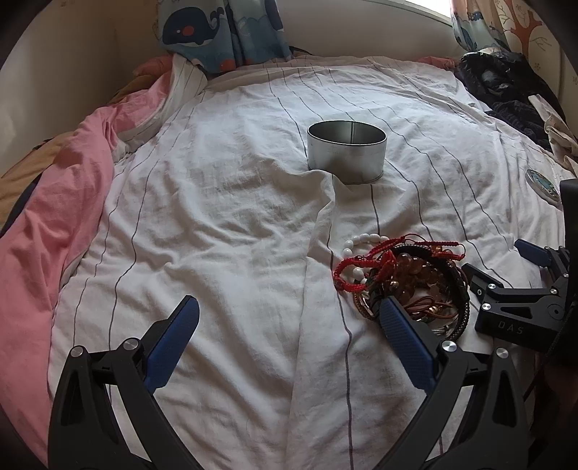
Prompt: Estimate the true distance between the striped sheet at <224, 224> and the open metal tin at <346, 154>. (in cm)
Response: 14.4cm

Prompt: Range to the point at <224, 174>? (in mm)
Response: 250mm

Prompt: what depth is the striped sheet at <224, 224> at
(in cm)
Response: 20.5cm

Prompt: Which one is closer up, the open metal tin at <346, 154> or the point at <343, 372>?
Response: the point at <343, 372>

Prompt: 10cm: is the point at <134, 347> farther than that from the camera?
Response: nope

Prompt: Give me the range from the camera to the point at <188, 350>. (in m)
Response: 0.122m

